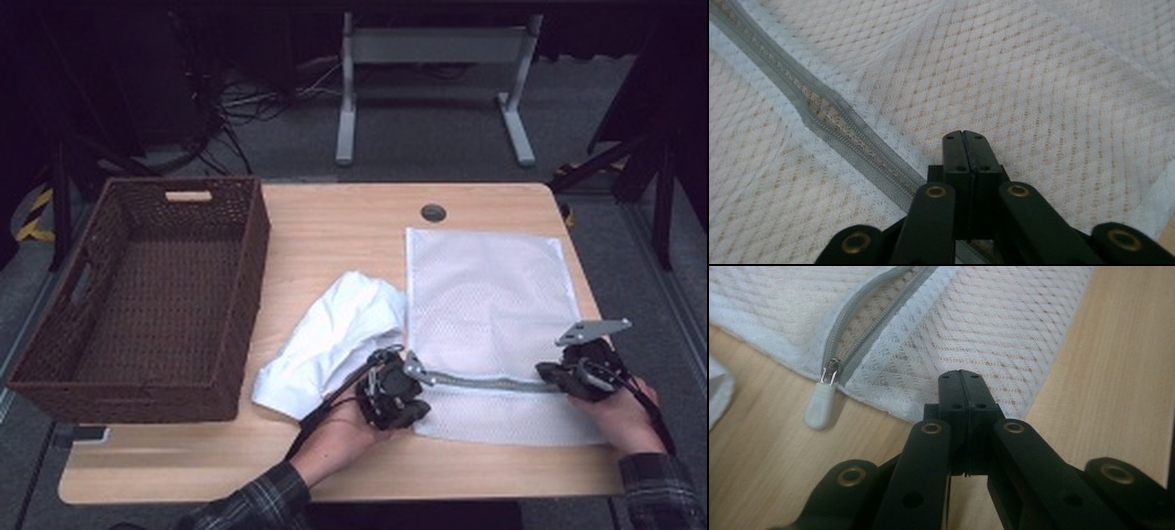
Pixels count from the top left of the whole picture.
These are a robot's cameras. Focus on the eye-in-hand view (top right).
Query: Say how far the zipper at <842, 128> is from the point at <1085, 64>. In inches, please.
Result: 6.3 in
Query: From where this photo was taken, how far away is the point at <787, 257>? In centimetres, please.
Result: 12.1 cm
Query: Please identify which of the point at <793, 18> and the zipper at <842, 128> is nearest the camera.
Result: the zipper at <842, 128>
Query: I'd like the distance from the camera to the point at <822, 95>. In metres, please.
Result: 0.138 m
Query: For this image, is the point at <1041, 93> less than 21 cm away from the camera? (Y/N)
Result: Y
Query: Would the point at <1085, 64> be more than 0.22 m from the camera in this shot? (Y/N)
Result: N
